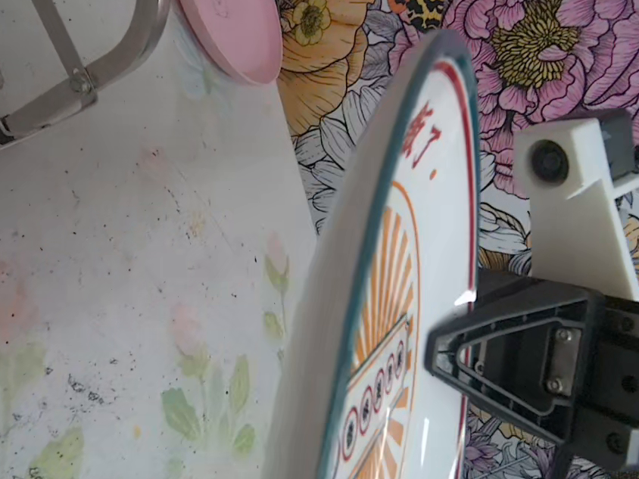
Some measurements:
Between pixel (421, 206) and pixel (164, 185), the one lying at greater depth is pixel (164, 185).
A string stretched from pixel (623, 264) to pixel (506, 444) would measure 570 mm.
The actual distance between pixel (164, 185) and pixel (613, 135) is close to 317 mm.
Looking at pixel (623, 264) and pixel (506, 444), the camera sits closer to pixel (623, 264).
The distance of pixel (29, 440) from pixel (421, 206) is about 248 mm.
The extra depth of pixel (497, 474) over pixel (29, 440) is 491 mm.
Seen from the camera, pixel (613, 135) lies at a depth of 251 mm.
